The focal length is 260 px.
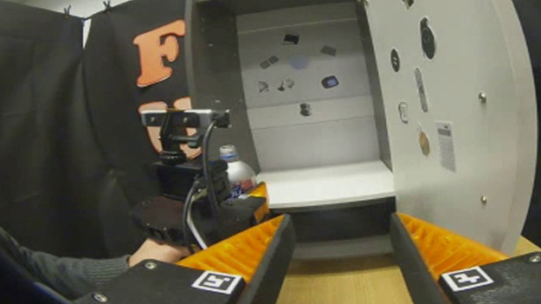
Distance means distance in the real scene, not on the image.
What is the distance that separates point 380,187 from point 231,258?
1.834 ft

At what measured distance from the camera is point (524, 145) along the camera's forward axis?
100mm

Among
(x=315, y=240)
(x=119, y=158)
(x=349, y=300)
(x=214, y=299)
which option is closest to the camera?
(x=214, y=299)

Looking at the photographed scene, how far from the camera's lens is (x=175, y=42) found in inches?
38.76

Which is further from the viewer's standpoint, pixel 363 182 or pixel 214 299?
pixel 363 182

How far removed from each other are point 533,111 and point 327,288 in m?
0.69

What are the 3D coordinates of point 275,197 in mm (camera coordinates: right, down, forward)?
(9, 129, 660)

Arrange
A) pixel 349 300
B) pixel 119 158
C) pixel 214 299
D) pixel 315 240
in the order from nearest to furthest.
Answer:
pixel 214 299 → pixel 349 300 → pixel 315 240 → pixel 119 158

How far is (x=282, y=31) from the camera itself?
789 mm

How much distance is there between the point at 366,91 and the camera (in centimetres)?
80.1

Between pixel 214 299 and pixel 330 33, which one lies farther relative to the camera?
pixel 330 33

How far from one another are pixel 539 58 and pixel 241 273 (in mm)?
1342

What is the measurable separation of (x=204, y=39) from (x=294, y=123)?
17.51 inches

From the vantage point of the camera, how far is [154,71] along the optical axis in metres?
1.02

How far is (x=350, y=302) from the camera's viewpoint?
52.5 centimetres

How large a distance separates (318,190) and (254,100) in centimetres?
41.6

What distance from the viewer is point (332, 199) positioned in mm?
585

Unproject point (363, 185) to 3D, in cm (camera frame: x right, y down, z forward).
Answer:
(22.8, 10.0, 62.8)

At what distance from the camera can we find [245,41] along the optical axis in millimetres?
814

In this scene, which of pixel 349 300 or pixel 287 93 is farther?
pixel 287 93

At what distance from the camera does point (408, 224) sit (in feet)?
0.41

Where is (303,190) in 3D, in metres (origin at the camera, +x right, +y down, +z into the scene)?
(0.082, 0.115, 0.673)

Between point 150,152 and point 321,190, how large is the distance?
0.82 metres
